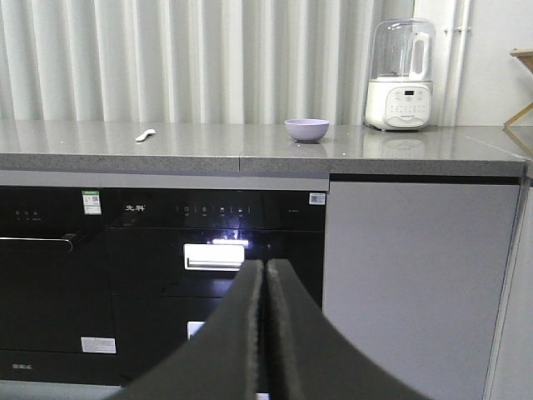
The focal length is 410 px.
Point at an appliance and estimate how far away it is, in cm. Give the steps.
Pixel: (400, 85)
Edges: (396, 129), (403, 20)
Size in the image = sqrt((403 - 396)^2 + (129 - 20)^2) = 109 px
Real size ≈ 36.2 cm
Distance = focal length * real size / size in the image = 410 * 36.2 / 109 = 136.2 cm
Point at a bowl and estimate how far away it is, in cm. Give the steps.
Pixel: (302, 129)
Edges: (286, 130), (326, 130)
Size in the image = 326 - 286 = 40 px
Real size ≈ 11.6 cm
Distance = focal length * real size / size in the image = 410 * 11.6 / 40 = 118.9 cm
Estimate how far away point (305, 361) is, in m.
0.070
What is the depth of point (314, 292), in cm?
114.2
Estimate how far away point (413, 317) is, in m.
1.145
